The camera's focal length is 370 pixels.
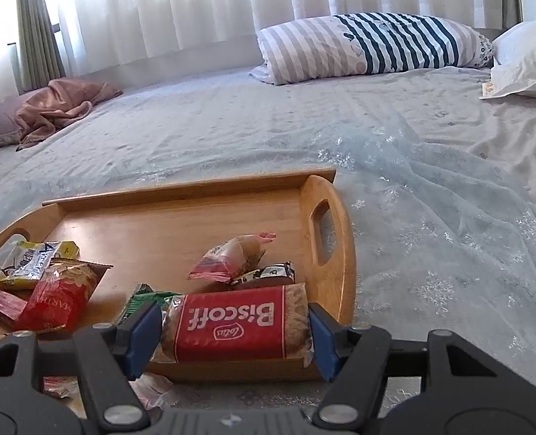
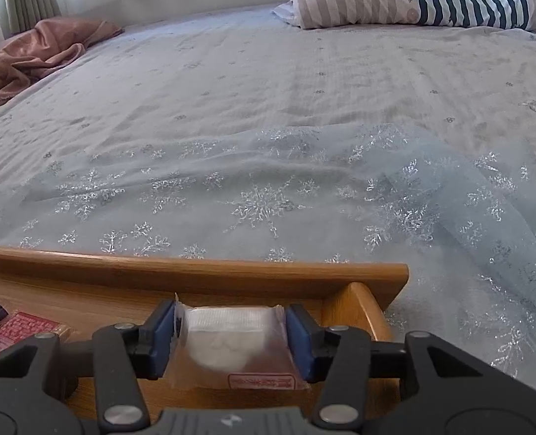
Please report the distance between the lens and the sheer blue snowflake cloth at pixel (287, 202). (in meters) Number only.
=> 0.259
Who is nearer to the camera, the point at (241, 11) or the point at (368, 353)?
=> point at (368, 353)
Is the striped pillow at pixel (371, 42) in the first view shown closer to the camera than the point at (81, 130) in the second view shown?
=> no
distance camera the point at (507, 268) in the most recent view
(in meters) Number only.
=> 0.167
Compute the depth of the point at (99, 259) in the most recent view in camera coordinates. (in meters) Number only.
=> 0.199
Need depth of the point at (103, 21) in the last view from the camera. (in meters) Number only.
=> 1.188
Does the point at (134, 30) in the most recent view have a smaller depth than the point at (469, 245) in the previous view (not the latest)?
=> no
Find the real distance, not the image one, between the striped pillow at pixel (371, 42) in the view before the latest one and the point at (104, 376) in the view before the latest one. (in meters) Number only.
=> 1.277
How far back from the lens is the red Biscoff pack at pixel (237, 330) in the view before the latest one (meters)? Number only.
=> 0.128
